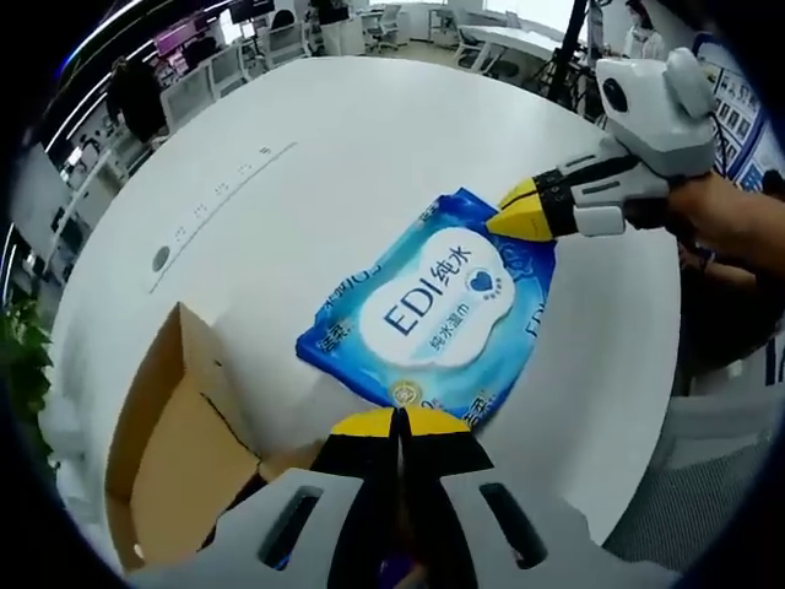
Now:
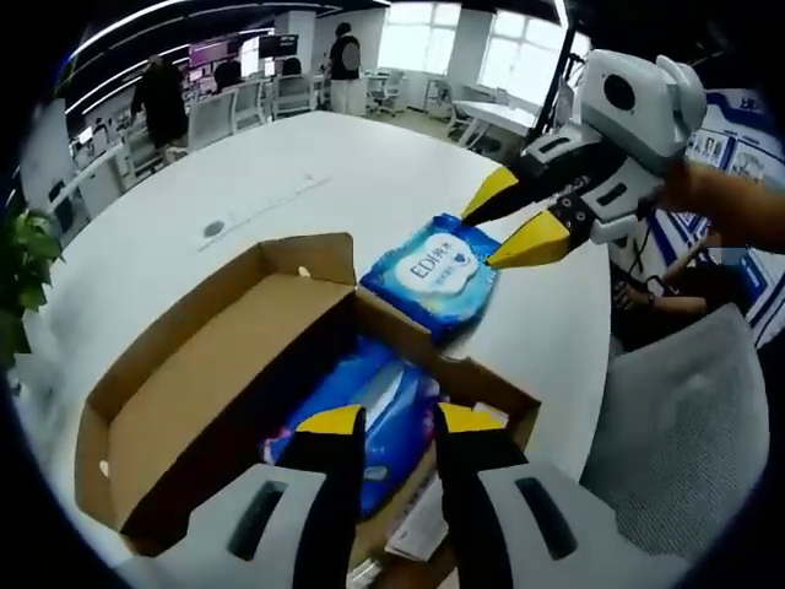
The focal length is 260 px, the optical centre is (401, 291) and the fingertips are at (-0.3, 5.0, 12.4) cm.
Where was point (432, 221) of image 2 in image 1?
[436, 205]
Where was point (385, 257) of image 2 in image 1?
[341, 293]
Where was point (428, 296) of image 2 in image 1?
[413, 374]
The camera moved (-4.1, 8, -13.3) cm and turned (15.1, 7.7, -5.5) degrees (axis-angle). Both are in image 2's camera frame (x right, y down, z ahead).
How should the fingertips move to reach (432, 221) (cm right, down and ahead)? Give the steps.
In image 1: (436, 205)
Lens distortion: small
With the camera's turn undone = (436, 205) rotated by (-15.1, -7.7, 5.5) degrees = (404, 279)
Disparity in y = 279 - 221 = 58 px
Pixels from centre = 279 - 291 = -12 px
Depth = (focal length * move down - pixels from centre * move ahead) / disparity = (260 * 8 - (-12) * (-13.3)) / 58 = (2080 - 159.6) / 58 = 1920.4 / 58 = 33.1 cm
Right of the camera ≈ 4.0 cm
Down from the camera ≈ -9.2 cm
Offset = (right, down, depth) - fingertips = (4.0, -9.2, 33.1) - (-0.3, 5.0, 12.4) = (4.3, -14.2, 20.7) cm
Between the fingers? no
